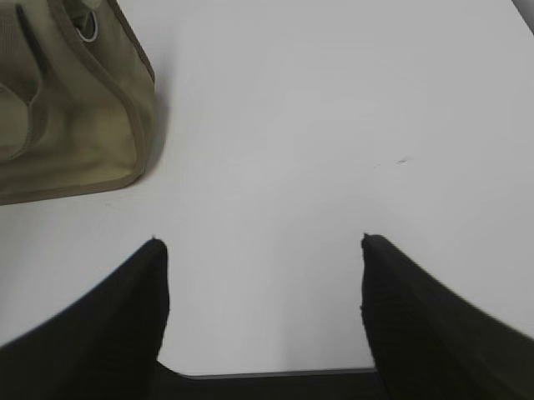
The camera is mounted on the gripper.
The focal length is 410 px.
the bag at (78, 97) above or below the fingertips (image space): above
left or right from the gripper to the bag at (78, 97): left
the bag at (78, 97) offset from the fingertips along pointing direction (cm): 26.3
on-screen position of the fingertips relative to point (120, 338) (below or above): above
